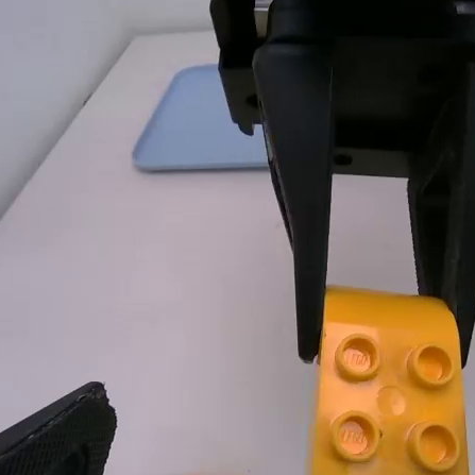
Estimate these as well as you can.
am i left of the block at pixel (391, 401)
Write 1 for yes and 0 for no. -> 1
